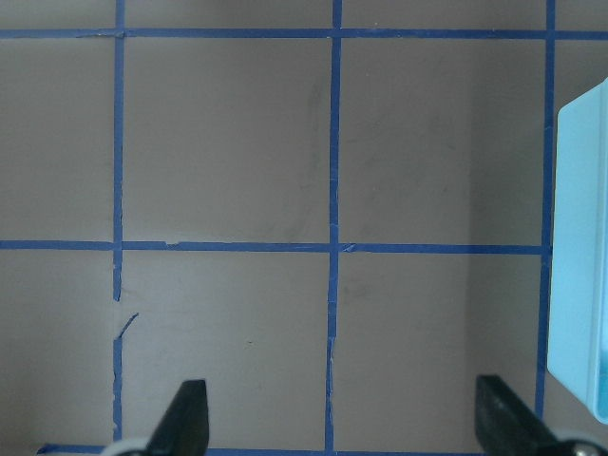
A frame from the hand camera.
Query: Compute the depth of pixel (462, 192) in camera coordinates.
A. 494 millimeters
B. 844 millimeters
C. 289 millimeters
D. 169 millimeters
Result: A
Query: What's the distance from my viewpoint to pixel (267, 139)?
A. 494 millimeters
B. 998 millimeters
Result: A
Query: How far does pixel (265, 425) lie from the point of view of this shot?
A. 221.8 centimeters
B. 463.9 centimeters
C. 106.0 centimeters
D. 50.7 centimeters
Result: D
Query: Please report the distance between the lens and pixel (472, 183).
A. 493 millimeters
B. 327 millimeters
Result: A
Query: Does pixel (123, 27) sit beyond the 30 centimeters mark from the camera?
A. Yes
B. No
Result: A
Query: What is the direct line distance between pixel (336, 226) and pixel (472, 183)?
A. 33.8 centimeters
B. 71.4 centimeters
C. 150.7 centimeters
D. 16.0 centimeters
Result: D
